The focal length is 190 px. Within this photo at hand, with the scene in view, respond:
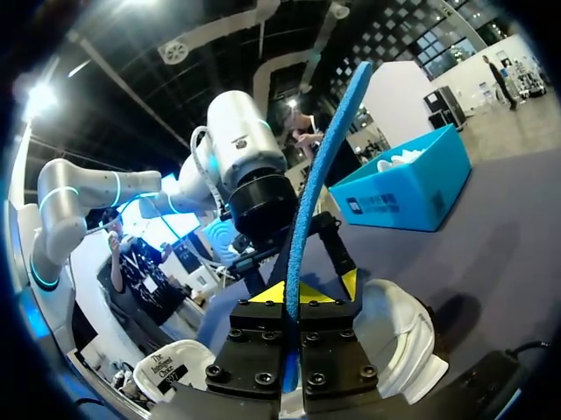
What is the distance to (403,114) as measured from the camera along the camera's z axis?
415.9 cm

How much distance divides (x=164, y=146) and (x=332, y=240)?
6.475 metres

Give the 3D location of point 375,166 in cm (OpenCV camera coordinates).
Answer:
(32.1, -18.8, 64.8)

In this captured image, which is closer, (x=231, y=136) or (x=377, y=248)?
(x=231, y=136)

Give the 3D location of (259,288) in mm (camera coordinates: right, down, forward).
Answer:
(-40, 87, 205)

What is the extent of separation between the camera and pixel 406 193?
0.303 metres

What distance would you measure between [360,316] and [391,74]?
6.286 metres

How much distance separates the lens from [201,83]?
12.125ft

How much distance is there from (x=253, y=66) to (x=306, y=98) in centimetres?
284.8

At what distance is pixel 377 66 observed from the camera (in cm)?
367.8

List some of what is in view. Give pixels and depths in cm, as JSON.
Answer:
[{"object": "insole", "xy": [320, 174], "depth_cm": 8.2}]

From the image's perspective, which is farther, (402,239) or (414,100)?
(414,100)

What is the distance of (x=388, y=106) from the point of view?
4.379 m

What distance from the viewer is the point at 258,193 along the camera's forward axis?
0.180 metres

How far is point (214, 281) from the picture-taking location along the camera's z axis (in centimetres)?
387.6

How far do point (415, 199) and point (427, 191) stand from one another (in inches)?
1.10

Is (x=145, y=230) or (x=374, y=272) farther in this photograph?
(x=145, y=230)

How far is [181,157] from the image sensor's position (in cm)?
554.1
